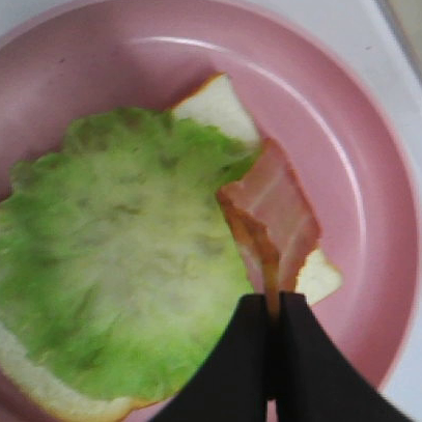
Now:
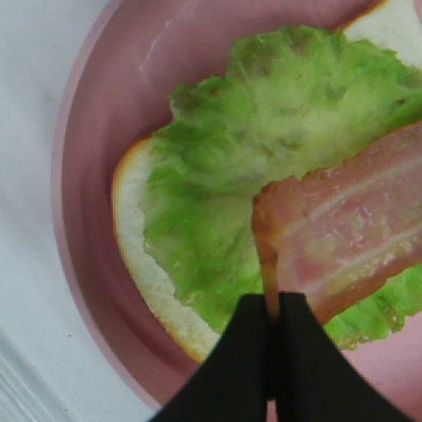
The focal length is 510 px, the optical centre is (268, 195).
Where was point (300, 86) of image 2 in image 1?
[136, 158]
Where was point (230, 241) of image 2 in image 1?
[78, 300]
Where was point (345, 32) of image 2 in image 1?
[173, 111]
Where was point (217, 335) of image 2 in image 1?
[68, 391]
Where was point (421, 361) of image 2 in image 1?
hidden
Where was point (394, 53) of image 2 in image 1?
[217, 128]
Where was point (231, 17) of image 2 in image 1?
[75, 100]
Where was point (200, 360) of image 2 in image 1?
[53, 418]
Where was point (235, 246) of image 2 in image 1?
[83, 304]
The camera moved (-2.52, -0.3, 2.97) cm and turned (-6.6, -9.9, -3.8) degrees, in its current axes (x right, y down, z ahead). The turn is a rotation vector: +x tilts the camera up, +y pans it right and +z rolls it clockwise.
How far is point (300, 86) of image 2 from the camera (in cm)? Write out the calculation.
Same point in image 1: (136, 158)
Lens distortion: small
Without the rotation = (136, 158) rotated by (6.6, 9.9, 3.8) degrees = (230, 94)
Shift in x = 230 − 300 = -70 px
Pixels from centre = 230 − 268 = -38 px
Depth = (focal length × move right − pixels from centre × move ahead) ÷ shift = (510 × (-2.52) − (-38) × 2.97) ÷ (-70) = (-1285.2 − (-112.86)) ÷ (-70) = -1172.34 ÷ (-70) = 16.7 cm
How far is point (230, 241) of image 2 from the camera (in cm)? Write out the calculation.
Same point in image 1: (78, 300)
Lens distortion: small
Without the rotation = (78, 300) rotated by (6.6, 9.9, 3.8) degrees = (171, 227)
Shift in x = 171 − 230 = -59 px
Pixels from centre = 171 − 268 = -97 px
Depth = (focal length × move right − pixels from centre × move ahead) ÷ shift = (510 × (-2.52) − (-97) × 2.97) ÷ (-59) = (-1285.2 − (-288.09)) ÷ (-59) = -997.11 ÷ (-59) = 16.9 cm
